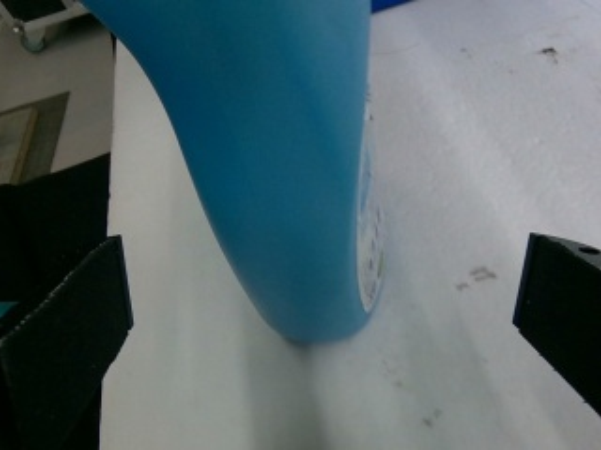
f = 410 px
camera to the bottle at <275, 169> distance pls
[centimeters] about 8.6 cm
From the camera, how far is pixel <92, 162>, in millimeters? about 363 mm
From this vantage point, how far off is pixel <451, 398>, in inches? about 5.6 in
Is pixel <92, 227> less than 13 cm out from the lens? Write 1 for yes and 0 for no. 0
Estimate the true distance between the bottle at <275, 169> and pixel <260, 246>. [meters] about 0.024 m
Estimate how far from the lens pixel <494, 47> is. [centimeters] about 23.7 cm
